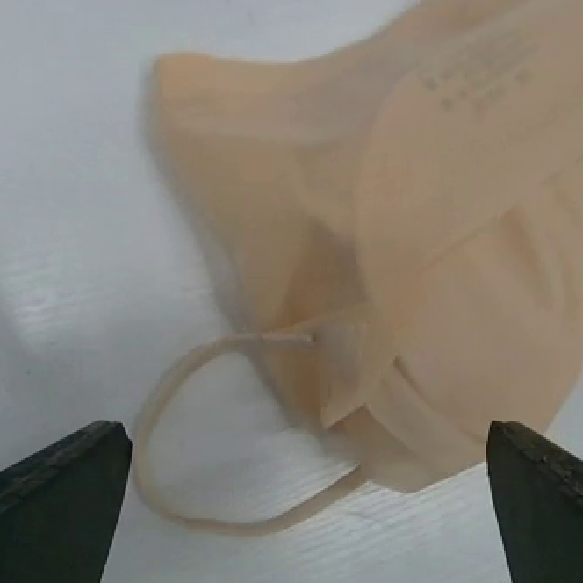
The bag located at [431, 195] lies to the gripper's right.
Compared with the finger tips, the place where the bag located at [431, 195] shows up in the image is higher.
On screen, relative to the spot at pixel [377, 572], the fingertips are higher.
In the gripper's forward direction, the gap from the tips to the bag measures 8.3 centimeters.
